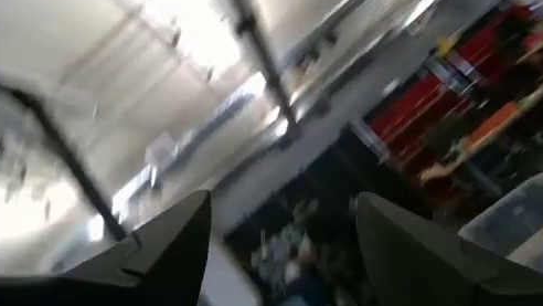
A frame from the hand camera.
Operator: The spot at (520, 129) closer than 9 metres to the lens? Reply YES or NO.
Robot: YES
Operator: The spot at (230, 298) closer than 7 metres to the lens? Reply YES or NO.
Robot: YES
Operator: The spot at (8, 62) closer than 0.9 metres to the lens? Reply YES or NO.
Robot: NO
